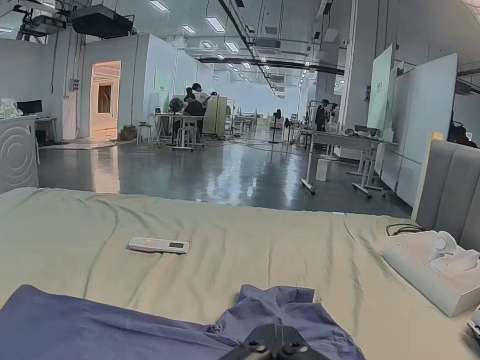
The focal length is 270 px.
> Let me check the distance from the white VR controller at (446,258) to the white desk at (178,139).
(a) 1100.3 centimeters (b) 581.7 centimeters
b
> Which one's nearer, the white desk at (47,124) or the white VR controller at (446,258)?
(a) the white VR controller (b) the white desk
a
